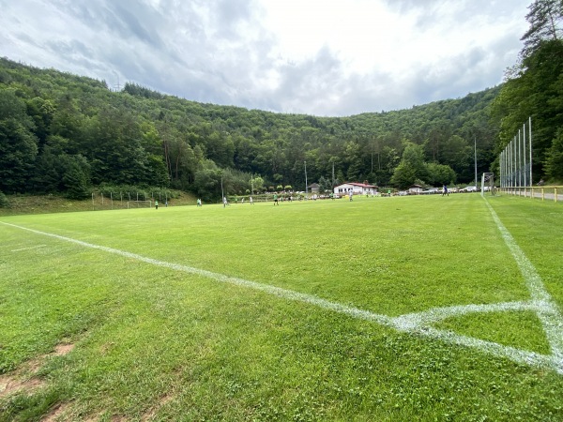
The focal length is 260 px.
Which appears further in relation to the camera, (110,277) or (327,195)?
(327,195)

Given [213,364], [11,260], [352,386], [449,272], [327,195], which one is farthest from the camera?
[327,195]

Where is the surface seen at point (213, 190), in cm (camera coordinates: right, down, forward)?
(-1841, -546, 7081)

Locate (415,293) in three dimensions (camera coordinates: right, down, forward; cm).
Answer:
(169, 104, 330)

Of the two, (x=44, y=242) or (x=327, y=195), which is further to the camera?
(x=327, y=195)

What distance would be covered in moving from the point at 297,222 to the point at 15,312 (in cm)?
892

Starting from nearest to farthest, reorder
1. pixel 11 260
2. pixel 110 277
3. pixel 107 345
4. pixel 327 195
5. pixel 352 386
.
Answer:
pixel 352 386, pixel 107 345, pixel 110 277, pixel 11 260, pixel 327 195

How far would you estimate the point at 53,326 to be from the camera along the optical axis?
3.07 metres

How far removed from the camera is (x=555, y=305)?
279 centimetres

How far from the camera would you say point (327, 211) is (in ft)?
55.4

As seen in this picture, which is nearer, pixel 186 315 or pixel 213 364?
pixel 213 364

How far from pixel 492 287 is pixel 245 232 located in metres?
7.15

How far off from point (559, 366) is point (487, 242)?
450 centimetres

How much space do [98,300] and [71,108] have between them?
76.4m

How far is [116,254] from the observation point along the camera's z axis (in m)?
6.65

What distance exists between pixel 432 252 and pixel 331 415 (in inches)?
167

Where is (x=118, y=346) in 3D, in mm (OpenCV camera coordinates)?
(-1610, 1341, 2588)

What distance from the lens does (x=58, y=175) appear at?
4684 centimetres

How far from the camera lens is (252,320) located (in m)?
2.90

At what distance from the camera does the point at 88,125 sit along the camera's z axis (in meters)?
58.7

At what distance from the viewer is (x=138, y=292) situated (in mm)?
3994

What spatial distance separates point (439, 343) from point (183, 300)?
2999 mm

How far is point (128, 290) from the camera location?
4.09 meters
